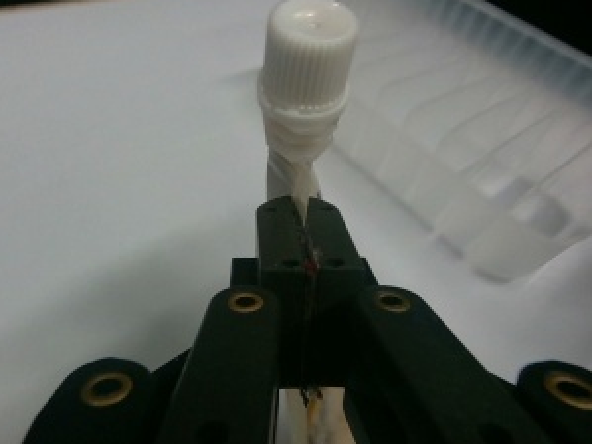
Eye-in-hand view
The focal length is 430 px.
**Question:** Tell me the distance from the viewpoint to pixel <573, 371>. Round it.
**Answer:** around 6 cm

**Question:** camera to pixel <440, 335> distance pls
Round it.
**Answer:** around 7 cm

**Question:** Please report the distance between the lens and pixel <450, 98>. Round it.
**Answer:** around 29 cm

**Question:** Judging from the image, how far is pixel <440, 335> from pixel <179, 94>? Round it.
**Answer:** around 31 cm

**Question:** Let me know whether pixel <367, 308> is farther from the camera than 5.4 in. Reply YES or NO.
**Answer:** NO

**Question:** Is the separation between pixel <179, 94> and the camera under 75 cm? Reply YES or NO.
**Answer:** YES

